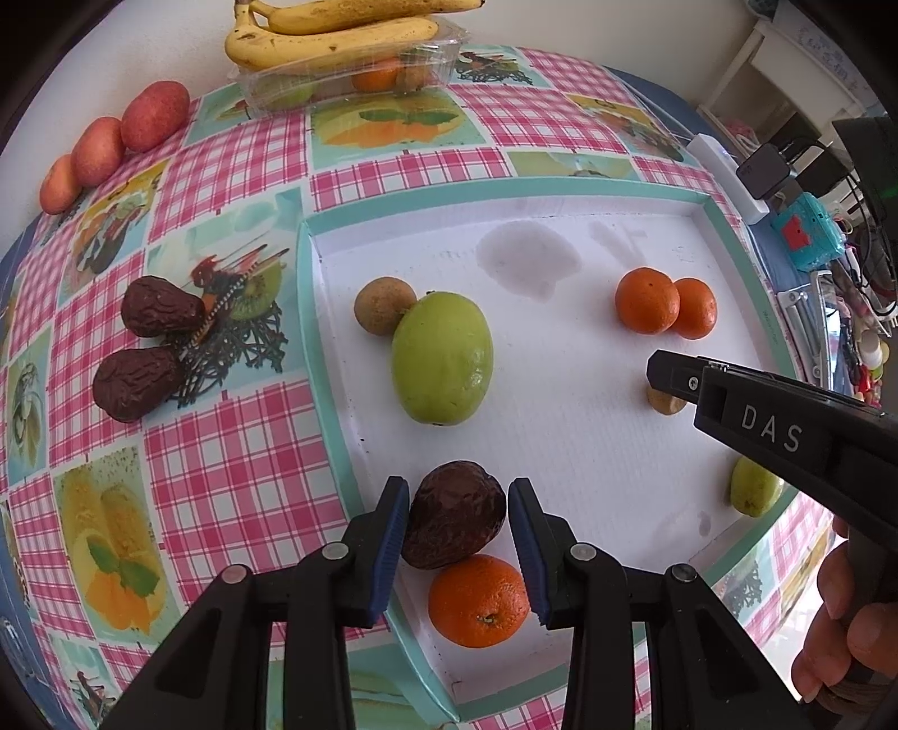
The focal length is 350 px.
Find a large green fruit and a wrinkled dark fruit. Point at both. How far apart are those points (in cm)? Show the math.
Large green fruit: at (441, 341), depth ≈ 11.7 cm
Wrinkled dark fruit: at (456, 513), depth ≈ 11.1 cm
Difference across the image ≈ 5.8 cm
Depth difference = 11.7 − 11.1 = 0.6 cm
Total distance = √(difference across the image² + depth difference²) = √(5.8² + 0.6²) = 5.8 cm
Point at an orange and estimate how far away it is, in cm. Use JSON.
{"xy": [478, 604], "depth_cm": 10.3}
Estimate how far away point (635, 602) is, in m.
0.06
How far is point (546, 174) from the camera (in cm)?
18.5
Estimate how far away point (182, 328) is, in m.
0.13
